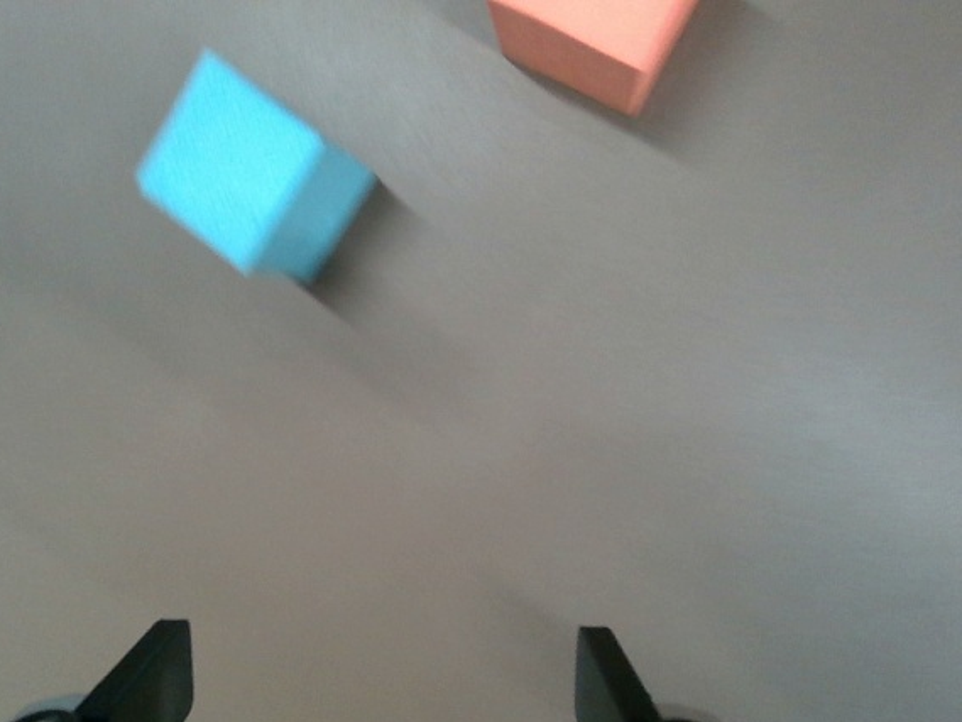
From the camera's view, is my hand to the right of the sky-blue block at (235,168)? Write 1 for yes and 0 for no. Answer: 1
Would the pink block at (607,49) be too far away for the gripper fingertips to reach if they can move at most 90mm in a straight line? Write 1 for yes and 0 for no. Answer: 1
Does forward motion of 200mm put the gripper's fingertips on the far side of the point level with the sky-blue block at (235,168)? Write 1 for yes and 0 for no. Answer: 1
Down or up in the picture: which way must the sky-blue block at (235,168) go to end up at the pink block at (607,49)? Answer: up
